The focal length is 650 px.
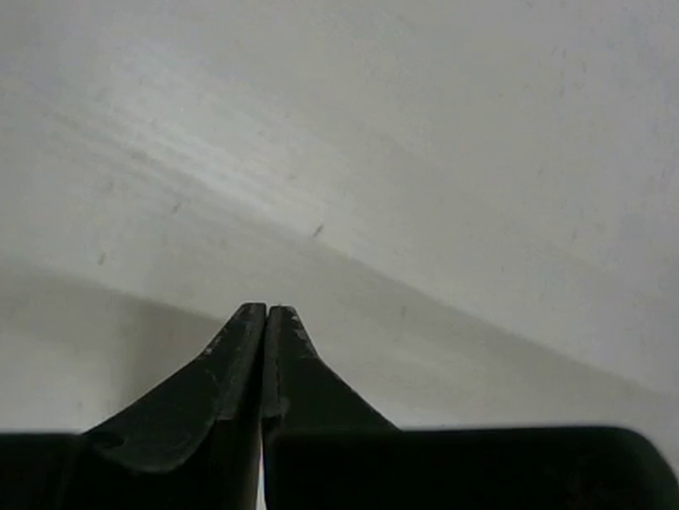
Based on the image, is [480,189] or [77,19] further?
[480,189]

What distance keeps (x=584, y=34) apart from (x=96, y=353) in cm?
25.6

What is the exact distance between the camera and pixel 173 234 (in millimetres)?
207

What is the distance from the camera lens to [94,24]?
0.184 m

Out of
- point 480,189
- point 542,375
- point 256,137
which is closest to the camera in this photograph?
point 256,137

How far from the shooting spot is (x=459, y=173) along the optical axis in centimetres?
27.5

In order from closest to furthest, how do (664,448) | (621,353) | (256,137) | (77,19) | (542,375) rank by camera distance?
1. (77,19)
2. (256,137)
3. (542,375)
4. (621,353)
5. (664,448)

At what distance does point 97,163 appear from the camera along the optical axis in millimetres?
190

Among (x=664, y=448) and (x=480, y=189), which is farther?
(x=664, y=448)

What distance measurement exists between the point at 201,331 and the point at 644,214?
0.254 metres

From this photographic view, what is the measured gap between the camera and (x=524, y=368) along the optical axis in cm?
31.6

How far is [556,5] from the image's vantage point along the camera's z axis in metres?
0.295

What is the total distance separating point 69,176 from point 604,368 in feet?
0.945

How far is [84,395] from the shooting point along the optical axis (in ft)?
0.647

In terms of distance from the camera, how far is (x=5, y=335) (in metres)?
0.181

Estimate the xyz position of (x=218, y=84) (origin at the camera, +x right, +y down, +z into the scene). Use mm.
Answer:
(-40, -55, 209)

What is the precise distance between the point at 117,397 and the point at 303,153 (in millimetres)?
104

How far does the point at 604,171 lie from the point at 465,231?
9.7cm

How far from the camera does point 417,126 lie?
0.259 meters

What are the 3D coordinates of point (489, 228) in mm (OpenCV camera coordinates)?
(64, -12, 290)

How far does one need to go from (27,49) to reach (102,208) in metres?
0.049

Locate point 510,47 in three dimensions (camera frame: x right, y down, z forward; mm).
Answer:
(72, -88, 282)

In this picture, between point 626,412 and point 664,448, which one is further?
point 664,448
